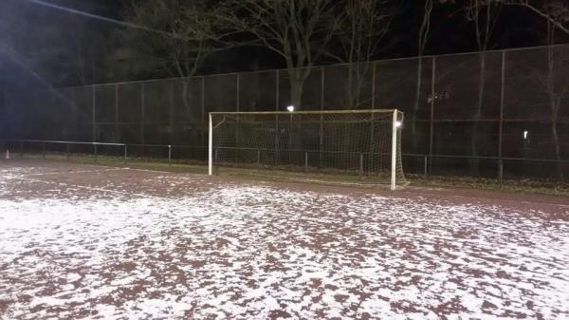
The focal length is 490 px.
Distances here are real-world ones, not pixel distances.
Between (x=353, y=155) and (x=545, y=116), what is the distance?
607 centimetres

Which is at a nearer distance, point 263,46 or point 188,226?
point 188,226

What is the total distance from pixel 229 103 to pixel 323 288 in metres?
16.7

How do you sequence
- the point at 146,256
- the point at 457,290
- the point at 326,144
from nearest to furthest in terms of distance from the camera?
the point at 457,290
the point at 146,256
the point at 326,144

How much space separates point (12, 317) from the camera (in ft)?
14.5

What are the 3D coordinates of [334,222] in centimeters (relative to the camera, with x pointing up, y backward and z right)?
(-112, -882, 89)

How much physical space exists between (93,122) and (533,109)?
2159 centimetres

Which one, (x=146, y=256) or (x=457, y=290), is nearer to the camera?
(x=457, y=290)

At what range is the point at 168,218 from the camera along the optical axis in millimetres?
9148

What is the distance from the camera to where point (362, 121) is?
17141 millimetres

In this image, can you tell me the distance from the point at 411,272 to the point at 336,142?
12.2m

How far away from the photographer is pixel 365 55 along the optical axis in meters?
21.7

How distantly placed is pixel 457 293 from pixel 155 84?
21282 millimetres

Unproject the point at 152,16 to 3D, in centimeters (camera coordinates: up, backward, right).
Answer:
(669, -2302, -618)

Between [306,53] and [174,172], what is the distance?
23.3ft

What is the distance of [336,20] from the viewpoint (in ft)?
63.2

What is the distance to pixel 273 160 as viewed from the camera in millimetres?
19016

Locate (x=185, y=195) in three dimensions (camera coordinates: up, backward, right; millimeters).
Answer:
(-886, -12438, -2502)

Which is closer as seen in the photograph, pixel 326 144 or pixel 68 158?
pixel 326 144

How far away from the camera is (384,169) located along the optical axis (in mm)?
16719

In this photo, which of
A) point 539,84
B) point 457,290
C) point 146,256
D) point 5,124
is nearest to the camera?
point 457,290

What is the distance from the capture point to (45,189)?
13219mm

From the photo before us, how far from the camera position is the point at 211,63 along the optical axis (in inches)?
1022
